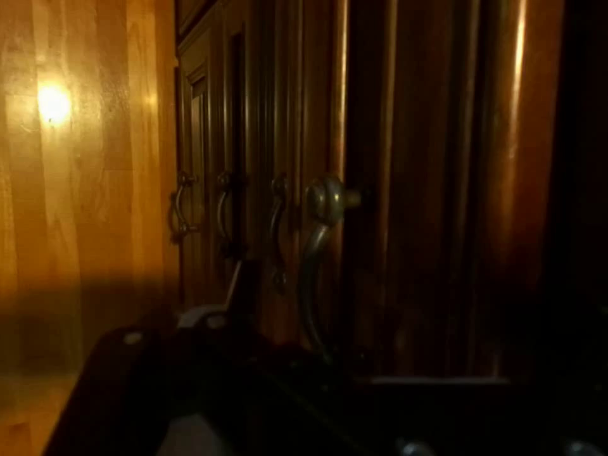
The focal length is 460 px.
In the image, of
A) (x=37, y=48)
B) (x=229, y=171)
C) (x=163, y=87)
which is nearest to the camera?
(x=229, y=171)

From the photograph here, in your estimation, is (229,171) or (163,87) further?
(163,87)

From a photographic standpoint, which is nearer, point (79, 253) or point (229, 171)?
point (229, 171)

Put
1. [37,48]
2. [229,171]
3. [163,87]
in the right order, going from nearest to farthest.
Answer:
[229,171] < [37,48] < [163,87]

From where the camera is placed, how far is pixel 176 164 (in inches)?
36.70

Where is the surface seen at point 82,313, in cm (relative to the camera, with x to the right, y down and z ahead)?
(-42.9, 16.5, 89.0)

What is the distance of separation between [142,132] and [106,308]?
1.158ft

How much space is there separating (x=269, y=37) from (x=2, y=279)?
0.70 meters

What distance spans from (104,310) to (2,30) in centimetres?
52.7

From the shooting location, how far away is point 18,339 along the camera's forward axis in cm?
84.8

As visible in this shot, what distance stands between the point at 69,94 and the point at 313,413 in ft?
2.99

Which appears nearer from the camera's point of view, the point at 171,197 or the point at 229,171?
the point at 229,171

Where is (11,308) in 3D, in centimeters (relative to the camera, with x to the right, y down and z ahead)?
(-53.2, 14.6, 83.7)

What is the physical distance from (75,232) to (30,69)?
11.64 inches

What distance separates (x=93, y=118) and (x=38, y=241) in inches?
9.79

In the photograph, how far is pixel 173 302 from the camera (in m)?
0.97

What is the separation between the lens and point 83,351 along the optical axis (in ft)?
2.96

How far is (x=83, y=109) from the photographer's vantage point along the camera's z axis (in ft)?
2.79

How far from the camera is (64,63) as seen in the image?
0.83 metres

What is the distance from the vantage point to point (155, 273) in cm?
94.2

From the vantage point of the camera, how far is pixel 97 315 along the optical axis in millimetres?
903

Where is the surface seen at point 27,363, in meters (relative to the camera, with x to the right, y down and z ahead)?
(-0.517, 0.253, 0.859)

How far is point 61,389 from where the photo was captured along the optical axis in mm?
891
